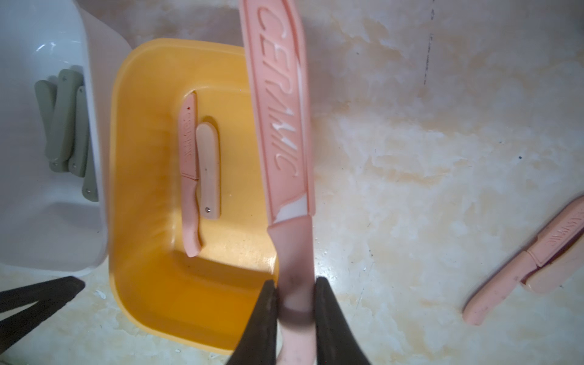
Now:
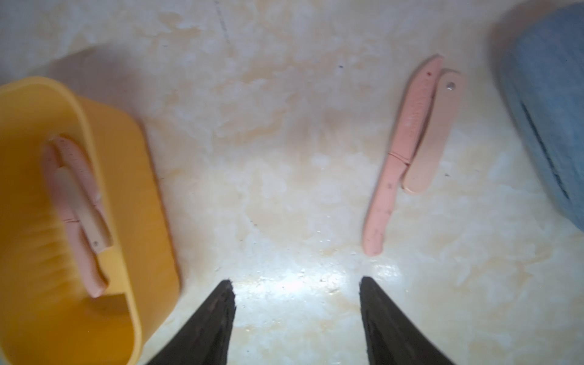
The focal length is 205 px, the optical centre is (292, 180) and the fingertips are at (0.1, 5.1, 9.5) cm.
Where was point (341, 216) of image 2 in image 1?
[453, 280]
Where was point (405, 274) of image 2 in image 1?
[484, 346]
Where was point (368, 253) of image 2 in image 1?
[468, 321]
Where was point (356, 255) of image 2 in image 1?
[451, 315]
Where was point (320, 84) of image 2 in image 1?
[493, 163]
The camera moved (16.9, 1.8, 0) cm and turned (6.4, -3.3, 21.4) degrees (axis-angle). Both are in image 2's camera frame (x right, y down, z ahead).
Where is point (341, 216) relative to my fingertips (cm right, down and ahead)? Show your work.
In image 1: (453, 280)
Lens distortion: small
With the camera's turn undone = (453, 280) rotated by (-6.4, 3.3, -21.4) degrees = (514, 239)
Shift in x = 514 - 341 = 173 px
Pixels from centre = 514 - 292 = 222 px
Depth = (focal length * move right - pixels from centre * move ahead) / shift = (205 * 16.9 - 222 * 0) / 173 = (3464.5 - 0) / 173 = 3464.5 / 173 = 20.0 cm
Right of the camera: about 4.7 cm
Down from the camera: about 3.3 cm
From the fingertips = (right, down, depth) - fingertips = (4.7, 3.3, 20.0) - (0.1, 5.1, 9.5) = (4.6, -1.8, 10.5) cm
Between the fingers? no
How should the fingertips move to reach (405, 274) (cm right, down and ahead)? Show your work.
In image 1: (484, 346)
Lens distortion: small
With the camera's turn undone = (484, 346) rotated by (-6.4, 3.3, -21.4) degrees = (587, 300)
Shift in x = 587 - 405 = 182 px
Pixels from centre = 587 - 292 = 295 px
Depth = (focal length * move right - pixels from centre * move ahead) / shift = (205 * 16.9 - 295 * 0) / 182 = (3464.5 - 0) / 182 = 3464.5 / 182 = 19.0 cm
Right of the camera: about 10.5 cm
Down from the camera: about 8.2 cm
From the fingertips = (right, down, depth) - fingertips = (10.5, 8.2, 19.0) - (0.1, 5.1, 9.5) = (10.4, 3.1, 9.5) cm
Between the fingers? no
